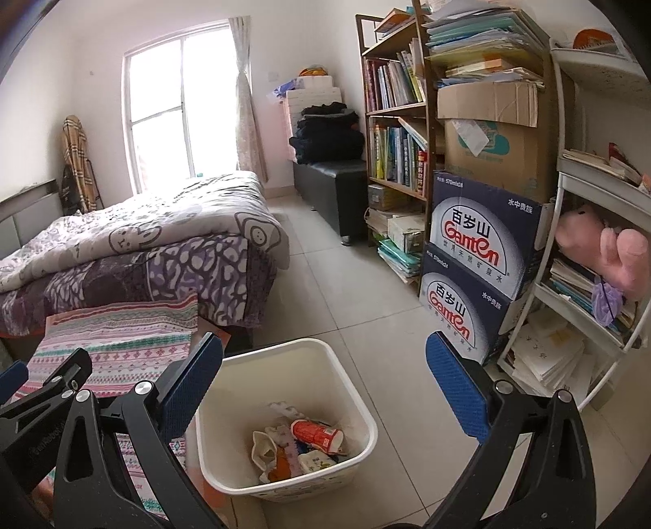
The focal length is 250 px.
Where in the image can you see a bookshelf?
(398, 122)

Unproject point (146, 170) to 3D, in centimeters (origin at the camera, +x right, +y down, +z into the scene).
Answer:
(-194.8, -104.1, 206.9)

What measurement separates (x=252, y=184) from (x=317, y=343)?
1.01 metres

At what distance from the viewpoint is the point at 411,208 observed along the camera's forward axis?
109.0 cm

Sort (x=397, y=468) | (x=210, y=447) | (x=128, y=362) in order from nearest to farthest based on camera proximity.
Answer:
(x=210, y=447)
(x=128, y=362)
(x=397, y=468)

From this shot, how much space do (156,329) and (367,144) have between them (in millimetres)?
1089

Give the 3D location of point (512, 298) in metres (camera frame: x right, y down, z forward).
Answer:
(0.430, 0.075, 0.458)

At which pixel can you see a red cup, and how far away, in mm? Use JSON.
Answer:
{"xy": [315, 436], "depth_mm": 386}

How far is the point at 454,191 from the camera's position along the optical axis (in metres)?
0.59

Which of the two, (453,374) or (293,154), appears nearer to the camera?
(453,374)

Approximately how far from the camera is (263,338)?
0.77 m

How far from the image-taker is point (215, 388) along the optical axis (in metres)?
0.35

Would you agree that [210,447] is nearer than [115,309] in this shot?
Yes

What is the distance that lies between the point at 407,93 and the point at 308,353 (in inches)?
32.61

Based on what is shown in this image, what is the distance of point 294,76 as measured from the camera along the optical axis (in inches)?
76.95

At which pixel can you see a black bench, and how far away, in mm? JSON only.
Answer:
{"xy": [333, 183], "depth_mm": 1158}

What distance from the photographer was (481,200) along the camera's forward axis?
1.633ft

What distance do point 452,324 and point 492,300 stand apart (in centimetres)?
20.0

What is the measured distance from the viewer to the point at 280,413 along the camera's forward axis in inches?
17.45

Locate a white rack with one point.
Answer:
(580, 314)

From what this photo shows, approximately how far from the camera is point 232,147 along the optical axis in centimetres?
224.4
